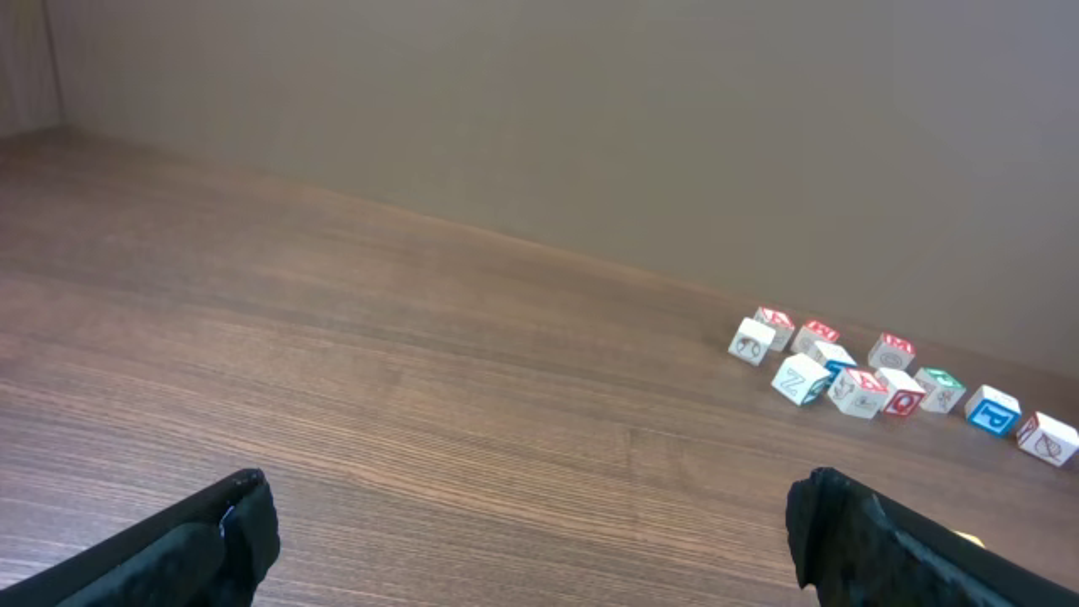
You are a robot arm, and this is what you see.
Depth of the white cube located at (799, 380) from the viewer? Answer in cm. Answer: 46.4 centimeters.
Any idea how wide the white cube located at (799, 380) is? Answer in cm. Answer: 3.7 centimeters.
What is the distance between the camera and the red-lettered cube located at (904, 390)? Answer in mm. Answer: 482 millimeters.
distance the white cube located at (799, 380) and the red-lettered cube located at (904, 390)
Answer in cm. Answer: 10.5 centimeters.
